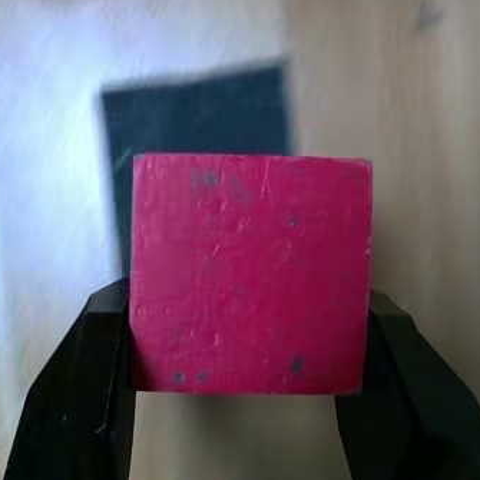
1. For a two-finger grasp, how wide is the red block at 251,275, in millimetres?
About 43 mm.
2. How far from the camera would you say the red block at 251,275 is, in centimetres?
About 10 cm.
